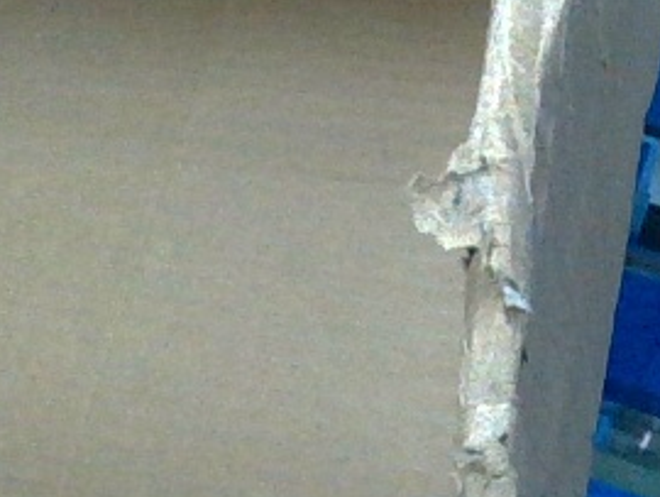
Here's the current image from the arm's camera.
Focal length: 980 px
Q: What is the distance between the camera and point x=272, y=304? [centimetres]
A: Roughly 30.8 centimetres.
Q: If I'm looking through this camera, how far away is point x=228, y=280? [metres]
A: 0.316 metres, roughly.
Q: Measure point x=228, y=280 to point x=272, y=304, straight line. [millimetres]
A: Around 18 millimetres.
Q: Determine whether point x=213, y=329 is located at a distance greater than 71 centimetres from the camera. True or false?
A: False
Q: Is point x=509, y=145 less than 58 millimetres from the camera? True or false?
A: False
